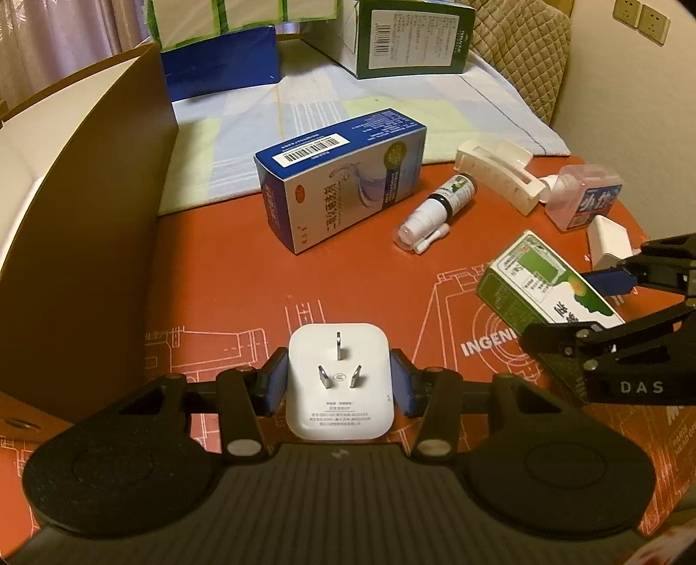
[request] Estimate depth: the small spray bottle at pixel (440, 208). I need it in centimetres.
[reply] 22.5 centimeters
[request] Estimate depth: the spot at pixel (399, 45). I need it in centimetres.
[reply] 37.0 centimeters
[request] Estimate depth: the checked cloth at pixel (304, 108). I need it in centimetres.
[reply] 34.0 centimeters
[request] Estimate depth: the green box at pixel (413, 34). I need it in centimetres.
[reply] 36.0 centimeters
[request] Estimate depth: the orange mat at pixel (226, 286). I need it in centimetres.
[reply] 20.8 centimeters
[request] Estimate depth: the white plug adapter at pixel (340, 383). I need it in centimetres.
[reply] 13.6 centimeters
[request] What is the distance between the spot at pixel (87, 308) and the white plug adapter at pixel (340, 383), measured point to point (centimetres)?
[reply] 12.6 centimeters
